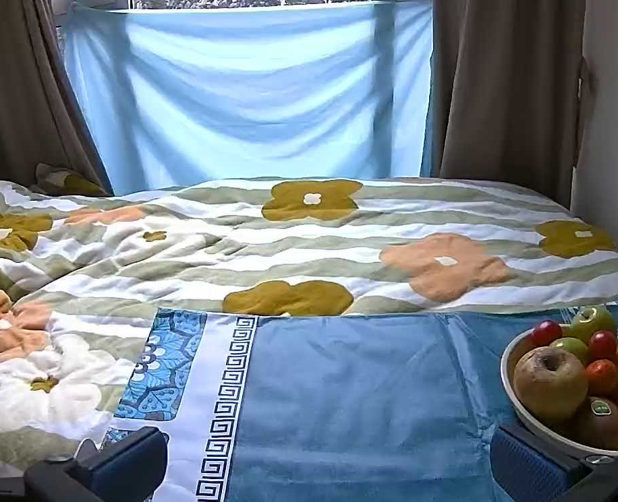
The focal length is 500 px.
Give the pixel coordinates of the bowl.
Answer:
(536, 426)

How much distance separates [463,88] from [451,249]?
0.676 m

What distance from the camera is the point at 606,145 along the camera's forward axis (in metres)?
1.360

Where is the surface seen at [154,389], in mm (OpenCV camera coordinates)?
(-162, 140, 493)

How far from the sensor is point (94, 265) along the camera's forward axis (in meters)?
1.140

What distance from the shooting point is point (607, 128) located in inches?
52.74

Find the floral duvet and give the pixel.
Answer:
[270, 247]

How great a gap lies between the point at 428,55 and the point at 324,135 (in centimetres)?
47.3

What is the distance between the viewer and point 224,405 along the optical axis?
47.3cm

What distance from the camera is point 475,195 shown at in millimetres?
1411

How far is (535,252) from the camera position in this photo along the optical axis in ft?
3.722

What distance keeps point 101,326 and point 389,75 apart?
128.0 cm

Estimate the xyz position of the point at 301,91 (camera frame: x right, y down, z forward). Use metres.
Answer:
(-0.028, -0.562, 1.711)

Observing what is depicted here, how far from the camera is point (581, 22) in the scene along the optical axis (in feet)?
4.452

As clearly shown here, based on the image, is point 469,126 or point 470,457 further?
point 469,126

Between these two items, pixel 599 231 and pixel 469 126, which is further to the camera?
pixel 469 126

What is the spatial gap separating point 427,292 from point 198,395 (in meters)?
0.624

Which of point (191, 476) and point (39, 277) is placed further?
point (39, 277)

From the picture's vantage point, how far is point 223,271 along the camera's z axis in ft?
3.663
